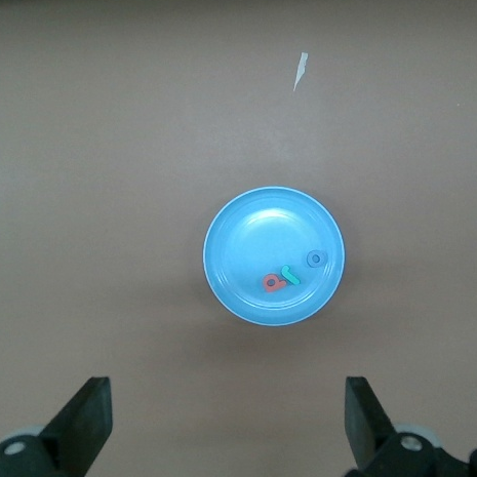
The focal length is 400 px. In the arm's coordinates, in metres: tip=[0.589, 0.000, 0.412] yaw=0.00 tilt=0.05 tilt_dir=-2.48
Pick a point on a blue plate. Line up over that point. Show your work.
Blue plate: pixel (273, 246)
Going straight down, the gripper lands at: (259, 243)
Offset right in the picture ~ 0.021 m
Offset up in the picture ~ -0.004 m
Picture right, in the arm's axes = (cos(yaw), sin(yaw)) = (cos(0.00), sin(0.00)) = (1.000, 0.000)
Picture up, in the arm's axes = (-sin(yaw), cos(yaw)) = (0.000, 1.000)
Move = offset right * picture right + offset up * picture up = 0.021 * (1.000, 0.000) + (-0.004) * (0.000, 1.000) = (0.021, -0.004) m
Target = tip + move = (0.589, 0.000) + (0.021, -0.004) = (0.610, -0.004) m
Length of the move = sqrt(0.021**2 + (-0.004)**2) = 0.021 m
Already lined up (within 0.02 m)? 0.021 >= 0.02, so no
